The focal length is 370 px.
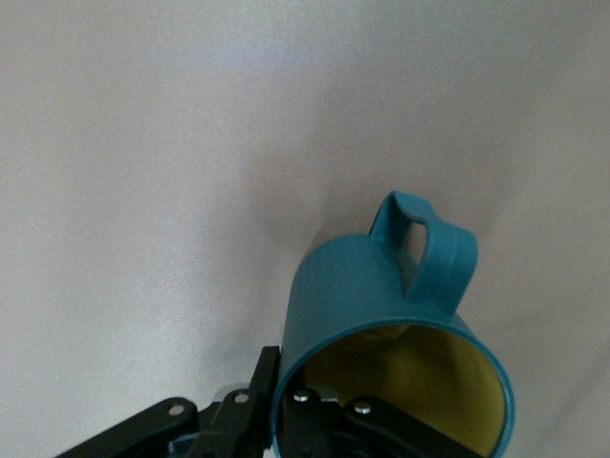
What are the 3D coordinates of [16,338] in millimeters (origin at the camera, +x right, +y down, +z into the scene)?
(-166, 61, 208)

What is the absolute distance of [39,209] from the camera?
18.2cm

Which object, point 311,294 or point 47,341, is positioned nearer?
point 311,294

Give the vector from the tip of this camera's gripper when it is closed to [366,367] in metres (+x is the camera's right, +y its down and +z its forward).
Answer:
(0.042, 0.012, 0.029)

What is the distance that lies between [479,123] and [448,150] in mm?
18

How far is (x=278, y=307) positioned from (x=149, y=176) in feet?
0.311

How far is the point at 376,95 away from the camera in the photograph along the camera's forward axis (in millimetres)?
169

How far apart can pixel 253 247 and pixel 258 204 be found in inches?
0.91

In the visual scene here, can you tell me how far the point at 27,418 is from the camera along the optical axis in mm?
227

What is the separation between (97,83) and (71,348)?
0.148 m

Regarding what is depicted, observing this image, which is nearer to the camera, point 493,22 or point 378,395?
point 493,22

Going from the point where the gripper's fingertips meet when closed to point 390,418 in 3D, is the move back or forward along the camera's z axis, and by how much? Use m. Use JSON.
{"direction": "back", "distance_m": 0.060}

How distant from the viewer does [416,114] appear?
0.171m

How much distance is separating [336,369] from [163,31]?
0.581 feet

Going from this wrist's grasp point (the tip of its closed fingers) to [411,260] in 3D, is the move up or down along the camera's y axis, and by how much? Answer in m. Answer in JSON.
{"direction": "up", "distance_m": 0.046}

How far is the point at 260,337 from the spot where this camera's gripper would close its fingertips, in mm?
47

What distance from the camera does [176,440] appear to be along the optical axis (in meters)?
0.103

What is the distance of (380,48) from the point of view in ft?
0.531

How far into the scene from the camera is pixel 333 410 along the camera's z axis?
116 mm

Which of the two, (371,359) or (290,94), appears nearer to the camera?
(290,94)

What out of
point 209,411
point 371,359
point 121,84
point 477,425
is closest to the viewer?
point 209,411

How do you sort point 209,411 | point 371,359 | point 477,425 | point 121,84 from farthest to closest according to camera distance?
point 371,359 > point 121,84 > point 477,425 > point 209,411

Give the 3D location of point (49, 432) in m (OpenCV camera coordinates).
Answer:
(-0.164, 0.128, 0.232)

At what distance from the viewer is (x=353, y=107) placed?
170mm

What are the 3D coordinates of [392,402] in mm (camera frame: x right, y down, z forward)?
(41, 82, 176)

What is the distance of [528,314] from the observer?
20.2 centimetres

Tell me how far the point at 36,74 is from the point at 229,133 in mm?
87
